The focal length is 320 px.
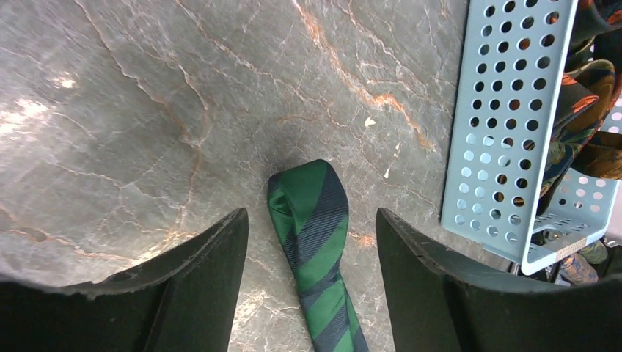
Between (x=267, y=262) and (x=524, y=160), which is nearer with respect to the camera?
(x=267, y=262)

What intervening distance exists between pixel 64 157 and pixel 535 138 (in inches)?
11.38

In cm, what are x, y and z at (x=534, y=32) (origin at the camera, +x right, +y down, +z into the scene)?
(15.8, -10.4, 22.7)

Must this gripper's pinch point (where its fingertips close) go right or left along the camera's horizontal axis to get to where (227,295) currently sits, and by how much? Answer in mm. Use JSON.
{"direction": "left", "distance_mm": 30}

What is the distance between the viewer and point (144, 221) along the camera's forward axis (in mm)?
164

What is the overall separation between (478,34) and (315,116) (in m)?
0.167

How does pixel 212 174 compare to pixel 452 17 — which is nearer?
pixel 212 174

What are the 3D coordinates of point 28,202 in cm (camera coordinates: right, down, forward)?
(-12.6, 1.1, 13.7)

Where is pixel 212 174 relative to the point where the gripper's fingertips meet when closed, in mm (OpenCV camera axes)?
(-57, -20, 31)

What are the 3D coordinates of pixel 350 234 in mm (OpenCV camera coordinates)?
(27, 45, 249)

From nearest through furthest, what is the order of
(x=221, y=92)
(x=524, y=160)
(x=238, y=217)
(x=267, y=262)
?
(x=238, y=217)
(x=221, y=92)
(x=267, y=262)
(x=524, y=160)

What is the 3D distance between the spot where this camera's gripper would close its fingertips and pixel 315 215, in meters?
0.016

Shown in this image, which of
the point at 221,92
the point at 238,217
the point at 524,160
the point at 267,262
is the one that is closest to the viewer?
the point at 238,217

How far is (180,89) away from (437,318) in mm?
153

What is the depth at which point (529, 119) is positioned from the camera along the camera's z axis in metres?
0.234

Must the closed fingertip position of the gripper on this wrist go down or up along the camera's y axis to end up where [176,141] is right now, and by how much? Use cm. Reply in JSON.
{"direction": "up", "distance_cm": 3.7}

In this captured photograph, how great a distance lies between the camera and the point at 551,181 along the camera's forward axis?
1.074ft

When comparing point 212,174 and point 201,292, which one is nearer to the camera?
point 201,292

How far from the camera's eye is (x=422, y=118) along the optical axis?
0.270m

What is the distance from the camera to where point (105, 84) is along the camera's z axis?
14.4 cm

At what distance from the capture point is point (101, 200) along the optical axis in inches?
5.99

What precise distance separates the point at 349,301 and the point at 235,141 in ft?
0.483

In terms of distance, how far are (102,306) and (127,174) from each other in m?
0.127

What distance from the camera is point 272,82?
7.46 inches

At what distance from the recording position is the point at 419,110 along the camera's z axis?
0.266 meters

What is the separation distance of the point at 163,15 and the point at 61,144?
0.076 meters

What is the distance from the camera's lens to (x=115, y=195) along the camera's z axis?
6.11 inches
